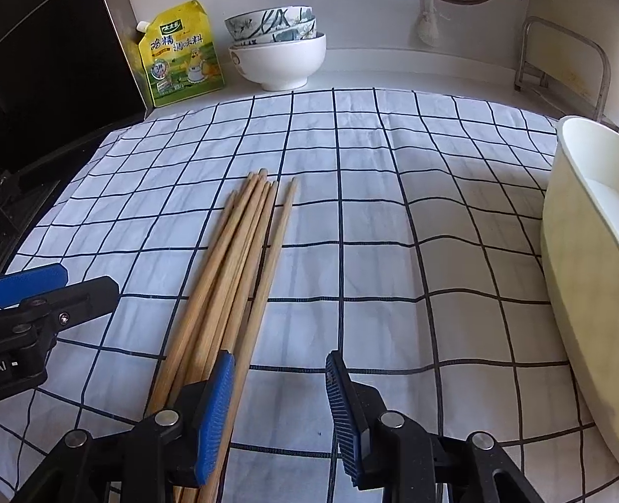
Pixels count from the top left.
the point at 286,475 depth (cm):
10.2
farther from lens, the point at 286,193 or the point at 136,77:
point at 136,77
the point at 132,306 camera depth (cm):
16.8
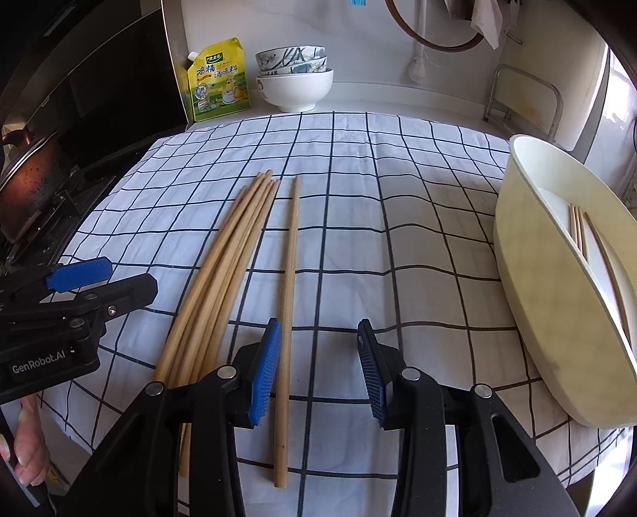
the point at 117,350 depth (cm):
12.4
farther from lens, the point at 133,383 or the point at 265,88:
point at 265,88
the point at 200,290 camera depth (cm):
14.9
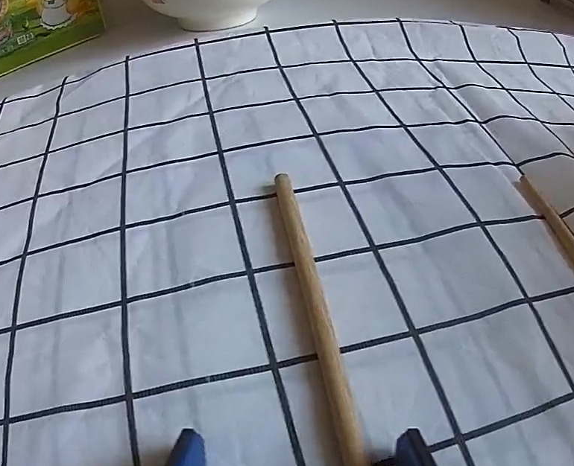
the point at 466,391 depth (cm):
12.9
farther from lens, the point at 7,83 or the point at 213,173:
point at 7,83
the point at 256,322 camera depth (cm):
15.0
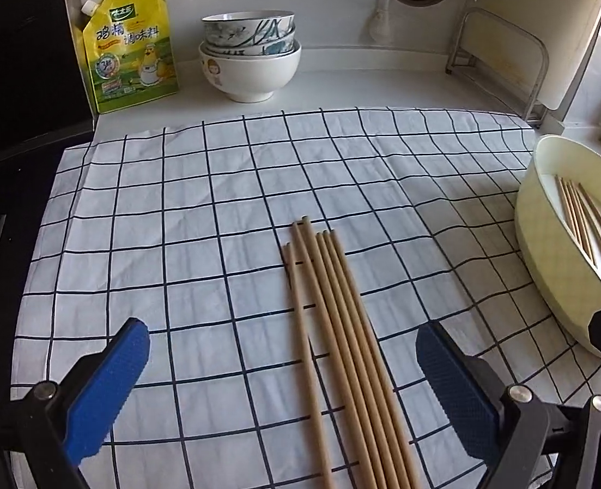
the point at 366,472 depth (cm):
16.8
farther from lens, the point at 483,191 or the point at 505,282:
point at 483,191
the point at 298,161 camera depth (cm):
34.5
